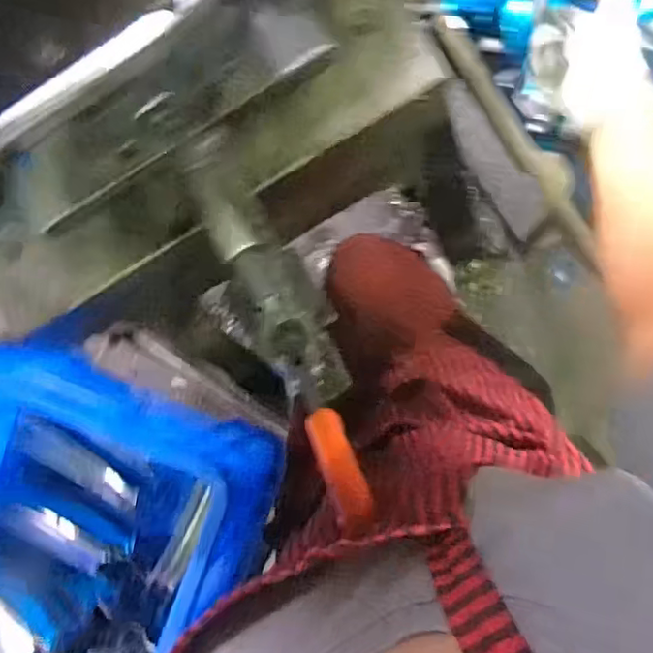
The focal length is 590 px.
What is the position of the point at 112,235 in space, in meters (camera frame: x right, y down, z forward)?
(-0.187, -0.078, 0.548)

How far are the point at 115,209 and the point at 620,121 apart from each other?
16.28 inches

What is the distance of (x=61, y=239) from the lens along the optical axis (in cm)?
54.5

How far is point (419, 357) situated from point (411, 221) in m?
0.573

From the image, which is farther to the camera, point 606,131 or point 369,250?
point 369,250

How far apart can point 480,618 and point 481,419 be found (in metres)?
0.350

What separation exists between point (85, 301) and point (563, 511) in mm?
467

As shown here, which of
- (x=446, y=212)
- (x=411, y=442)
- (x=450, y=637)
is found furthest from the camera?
(x=446, y=212)

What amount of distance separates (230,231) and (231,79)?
0.481 ft

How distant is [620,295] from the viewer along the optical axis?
0.384 meters

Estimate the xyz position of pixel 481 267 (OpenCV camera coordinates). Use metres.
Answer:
(0.321, -0.118, 1.208)

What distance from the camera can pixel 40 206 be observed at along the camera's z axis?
543 mm

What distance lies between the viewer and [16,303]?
0.578 metres

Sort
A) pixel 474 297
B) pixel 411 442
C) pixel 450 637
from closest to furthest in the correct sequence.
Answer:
pixel 450 637 < pixel 411 442 < pixel 474 297

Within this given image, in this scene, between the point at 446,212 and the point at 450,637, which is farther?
the point at 446,212

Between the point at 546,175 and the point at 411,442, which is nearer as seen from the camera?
the point at 411,442

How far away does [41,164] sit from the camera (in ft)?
1.744

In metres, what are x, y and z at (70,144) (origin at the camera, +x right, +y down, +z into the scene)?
(-0.210, -0.148, 0.524)

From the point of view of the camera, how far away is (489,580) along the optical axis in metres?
0.217

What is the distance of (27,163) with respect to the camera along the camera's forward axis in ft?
1.749

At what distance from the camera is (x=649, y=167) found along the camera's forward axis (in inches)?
15.80

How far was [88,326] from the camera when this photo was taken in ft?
1.983

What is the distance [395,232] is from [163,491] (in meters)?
0.666
